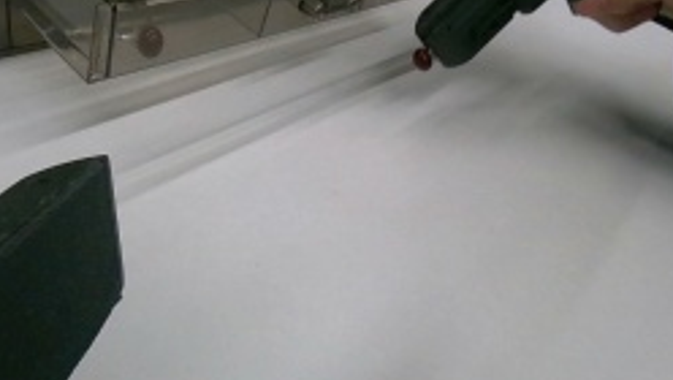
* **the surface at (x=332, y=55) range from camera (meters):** 0.32
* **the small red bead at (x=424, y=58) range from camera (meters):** 0.30
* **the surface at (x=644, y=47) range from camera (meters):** 0.48
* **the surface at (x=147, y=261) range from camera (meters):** 0.20
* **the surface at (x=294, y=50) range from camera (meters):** 0.32
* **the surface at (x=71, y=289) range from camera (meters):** 0.08
